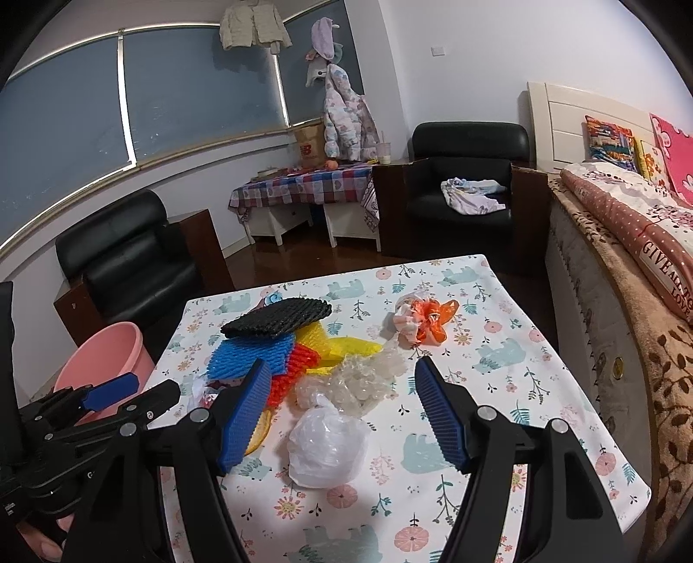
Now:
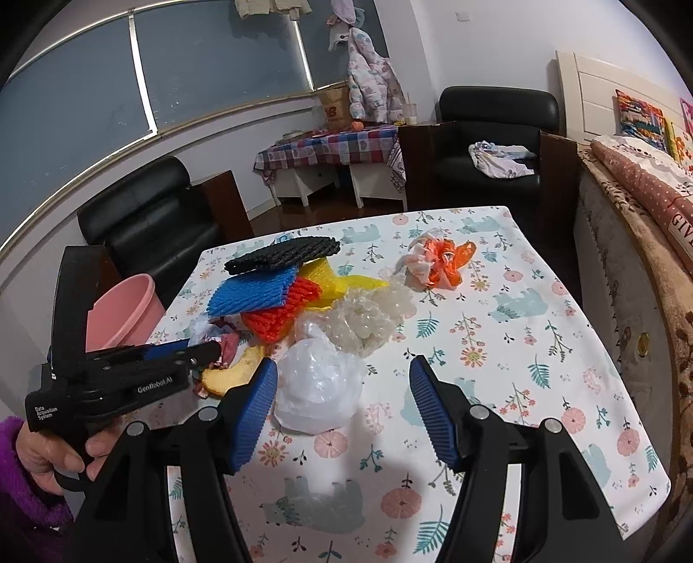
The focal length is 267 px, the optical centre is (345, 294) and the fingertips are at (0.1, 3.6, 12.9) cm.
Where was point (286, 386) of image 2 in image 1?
[302, 453]
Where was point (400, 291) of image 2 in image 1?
[394, 355]
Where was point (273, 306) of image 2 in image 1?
[276, 374]
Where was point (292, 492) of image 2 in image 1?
[313, 540]
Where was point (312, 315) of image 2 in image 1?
[313, 380]
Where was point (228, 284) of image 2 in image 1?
[226, 348]
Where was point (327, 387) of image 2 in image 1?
[341, 452]
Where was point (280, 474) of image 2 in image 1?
[299, 526]
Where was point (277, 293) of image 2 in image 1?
[280, 362]
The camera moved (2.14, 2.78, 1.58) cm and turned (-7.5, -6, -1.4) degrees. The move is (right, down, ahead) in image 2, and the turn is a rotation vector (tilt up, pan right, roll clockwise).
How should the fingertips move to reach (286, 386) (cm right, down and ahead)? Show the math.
Same point in image 1: (302, 453)
Lens distortion: too large to triangulate
Depth: about 15.1 cm
Right of the camera: about -3.5 cm
Down from the camera: about 5.6 cm
From the fingertips = (right, down, depth) - fingertips = (-3.5, 5.6, 15.1) - (0.1, 3.6, 12.9) = (-3.6, 2.0, 2.2) cm
Would the fingertips close on that exact spot? no
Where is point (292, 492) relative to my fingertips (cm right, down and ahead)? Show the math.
Same point in image 1: (313, 540)
Lens distortion: significant, but it mostly cancels in the depth
Without the rotation = (313, 540) rotated by (7.5, 6, 1.4) degrees = (338, 480)
Shift in x = 338 - 292 = 46 px
Pixels from centre = 338 - 345 = -7 px
Depth = (focal length * move right - pixels from centre * move ahead) / shift = (267 * 2.14 - (-7) * 1.58) / 46 = (571.38 - (-11.06)) / 46 = 582.44 / 46 = 12.7 cm
Right of the camera: about -3.2 cm
Down from the camera: about 12.1 cm
From the fingertips = (right, down, depth) - fingertips = (-3.2, 12.1, 12.7) - (0.1, 3.6, 12.9) = (-3.3, 8.5, -0.2) cm
Would the fingertips close on that exact spot? no
